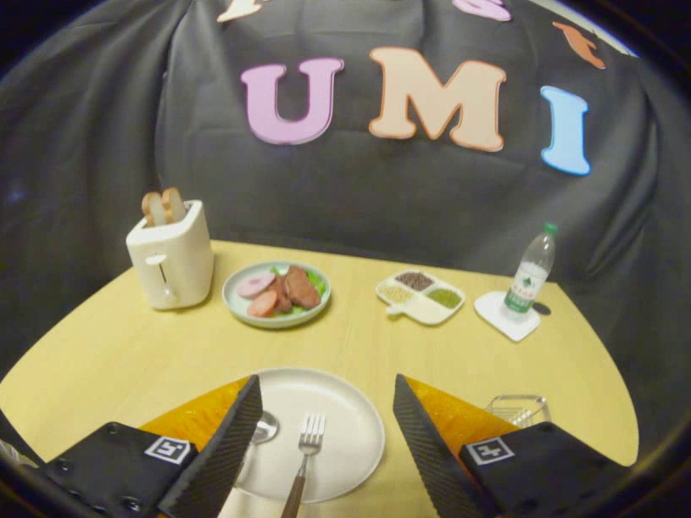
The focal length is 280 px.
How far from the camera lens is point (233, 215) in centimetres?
79.1

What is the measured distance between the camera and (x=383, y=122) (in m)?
0.592

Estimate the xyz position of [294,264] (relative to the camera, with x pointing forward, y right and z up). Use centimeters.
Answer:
(62.2, -11.5, -1.2)

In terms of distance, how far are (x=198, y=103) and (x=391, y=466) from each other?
1.005 meters

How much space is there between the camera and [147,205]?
16.86 inches

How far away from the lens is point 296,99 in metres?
0.588

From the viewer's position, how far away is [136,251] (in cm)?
38.2

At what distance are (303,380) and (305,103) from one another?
687 millimetres

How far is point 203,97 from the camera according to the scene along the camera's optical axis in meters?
0.595

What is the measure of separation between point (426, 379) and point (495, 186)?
0.557 meters

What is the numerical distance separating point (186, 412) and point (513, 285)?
0.549 metres

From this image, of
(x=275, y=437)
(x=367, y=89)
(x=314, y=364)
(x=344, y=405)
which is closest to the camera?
(x=275, y=437)

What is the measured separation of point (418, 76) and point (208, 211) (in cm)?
74.5

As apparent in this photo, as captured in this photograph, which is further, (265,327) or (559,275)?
(559,275)

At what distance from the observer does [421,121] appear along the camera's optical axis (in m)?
0.577

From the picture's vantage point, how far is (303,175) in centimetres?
69.8

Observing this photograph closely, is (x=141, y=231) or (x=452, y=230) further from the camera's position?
(x=452, y=230)

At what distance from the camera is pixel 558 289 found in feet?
1.926

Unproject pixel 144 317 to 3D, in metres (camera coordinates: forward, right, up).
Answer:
(0.439, -0.401, -0.127)

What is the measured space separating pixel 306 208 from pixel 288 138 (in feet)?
0.745

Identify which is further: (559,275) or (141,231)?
(559,275)

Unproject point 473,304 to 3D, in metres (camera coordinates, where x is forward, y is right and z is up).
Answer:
(0.540, 0.273, -0.107)

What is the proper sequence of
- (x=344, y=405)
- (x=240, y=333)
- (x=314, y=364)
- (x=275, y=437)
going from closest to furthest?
(x=275, y=437) < (x=344, y=405) < (x=314, y=364) < (x=240, y=333)
